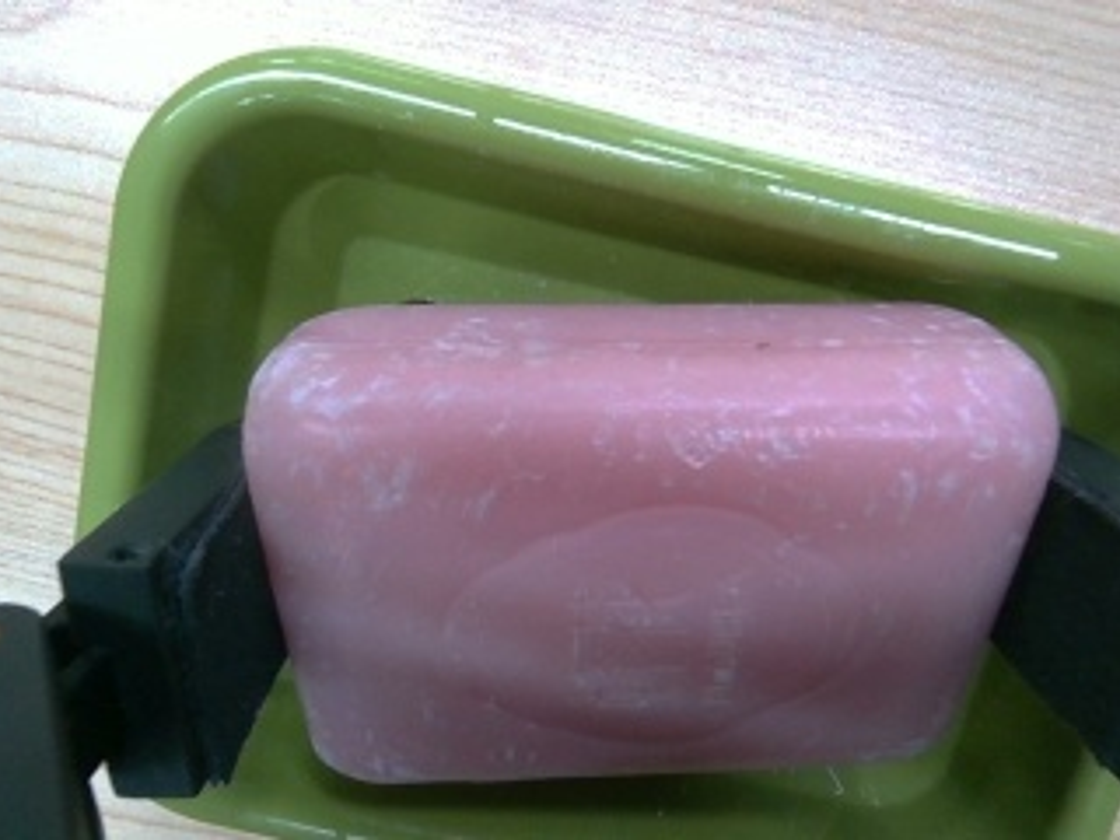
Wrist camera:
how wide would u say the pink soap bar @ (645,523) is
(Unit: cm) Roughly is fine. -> Close to 5 centimeters.
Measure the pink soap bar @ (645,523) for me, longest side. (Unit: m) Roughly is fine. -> It's 0.07 meters long.
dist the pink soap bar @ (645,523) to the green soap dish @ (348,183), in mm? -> It's about 62 millimeters.
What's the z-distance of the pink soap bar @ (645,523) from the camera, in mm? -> I'd estimate 68 millimeters.
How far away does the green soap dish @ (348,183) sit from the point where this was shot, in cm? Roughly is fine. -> The depth is 10 centimeters.
